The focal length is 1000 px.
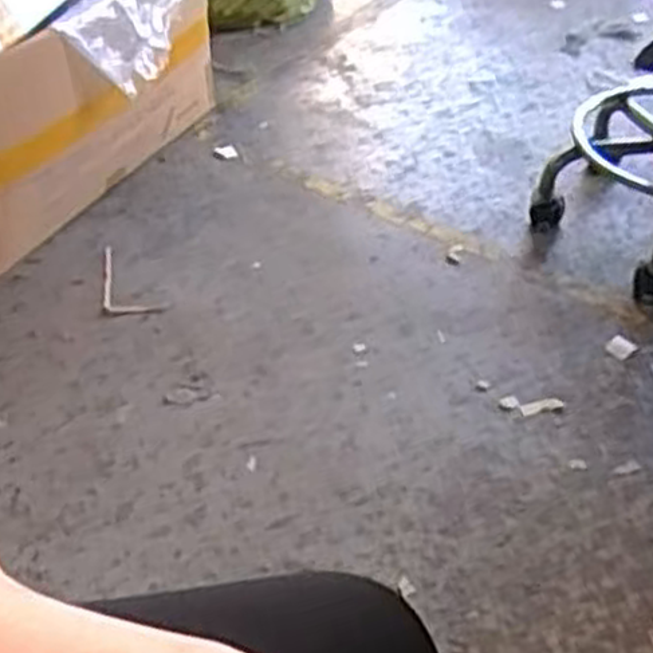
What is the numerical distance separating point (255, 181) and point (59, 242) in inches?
13.82

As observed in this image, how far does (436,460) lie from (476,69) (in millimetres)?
975

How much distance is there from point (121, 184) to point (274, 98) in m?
0.38

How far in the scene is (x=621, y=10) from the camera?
2132 mm

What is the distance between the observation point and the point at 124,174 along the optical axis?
5.503 ft

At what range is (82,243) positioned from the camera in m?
1.58

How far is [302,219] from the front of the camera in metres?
1.64

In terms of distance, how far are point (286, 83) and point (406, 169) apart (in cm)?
36.5

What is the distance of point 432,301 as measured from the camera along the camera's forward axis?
4.903 feet

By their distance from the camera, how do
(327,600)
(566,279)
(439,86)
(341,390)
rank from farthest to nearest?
(439,86)
(566,279)
(341,390)
(327,600)

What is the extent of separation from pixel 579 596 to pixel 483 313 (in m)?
0.45

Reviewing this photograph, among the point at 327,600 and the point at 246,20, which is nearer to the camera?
the point at 327,600

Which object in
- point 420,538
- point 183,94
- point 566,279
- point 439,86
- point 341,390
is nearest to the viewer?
point 420,538

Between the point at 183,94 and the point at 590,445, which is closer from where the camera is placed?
the point at 590,445

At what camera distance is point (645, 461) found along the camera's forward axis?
4.233 ft

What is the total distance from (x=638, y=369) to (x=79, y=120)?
2.878 ft

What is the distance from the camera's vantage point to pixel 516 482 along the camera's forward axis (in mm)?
1263

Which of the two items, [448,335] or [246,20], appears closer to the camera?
[448,335]

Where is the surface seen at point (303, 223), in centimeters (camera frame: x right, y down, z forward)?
(-3.8, -17.1, 162.9)

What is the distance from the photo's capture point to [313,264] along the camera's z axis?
61.06 inches

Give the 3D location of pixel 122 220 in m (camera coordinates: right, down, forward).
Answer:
(-0.334, -0.174, 1.614)

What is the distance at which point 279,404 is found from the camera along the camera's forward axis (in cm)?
135.3

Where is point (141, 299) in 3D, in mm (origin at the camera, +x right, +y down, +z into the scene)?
(-276, -41, 1483)
